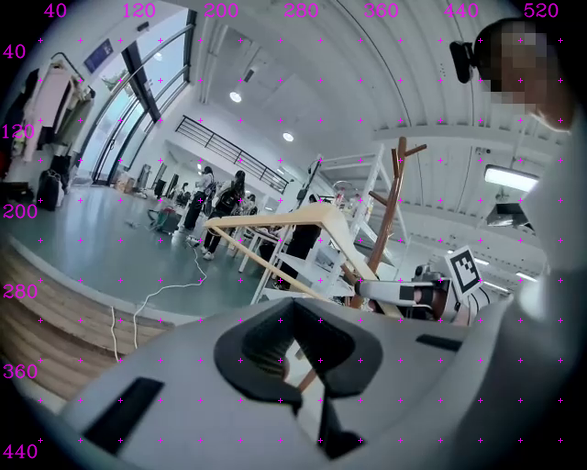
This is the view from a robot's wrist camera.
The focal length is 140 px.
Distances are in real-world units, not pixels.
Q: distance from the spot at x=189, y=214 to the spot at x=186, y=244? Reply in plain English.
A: The distance from the spot at x=189, y=214 to the spot at x=186, y=244 is 1.09 meters.
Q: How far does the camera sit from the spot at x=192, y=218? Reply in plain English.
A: From where the picture was taken, the spot at x=192, y=218 is about 2.86 meters away.
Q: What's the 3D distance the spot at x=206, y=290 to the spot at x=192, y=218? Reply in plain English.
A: In the real scene, the spot at x=206, y=290 and the spot at x=192, y=218 are separated by 2.32 meters, point to point.
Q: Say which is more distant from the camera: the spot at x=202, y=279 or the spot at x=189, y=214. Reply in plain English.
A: Of the spot at x=202, y=279 and the spot at x=189, y=214, the more remote from the camera is the spot at x=189, y=214.
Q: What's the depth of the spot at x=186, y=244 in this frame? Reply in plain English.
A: The distance between the lens and the spot at x=186, y=244 is 2.13 meters.
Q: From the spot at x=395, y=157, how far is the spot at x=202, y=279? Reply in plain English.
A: The distance of the spot at x=395, y=157 from the spot at x=202, y=279 is about 1.97 meters.
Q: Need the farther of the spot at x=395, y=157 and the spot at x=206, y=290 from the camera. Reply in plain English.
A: Seen from the camera, of the spot at x=395, y=157 and the spot at x=206, y=290 the further one is the spot at x=206, y=290.
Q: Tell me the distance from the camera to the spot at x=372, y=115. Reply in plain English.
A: The distance from the camera to the spot at x=372, y=115 comes out to 1.27 meters.
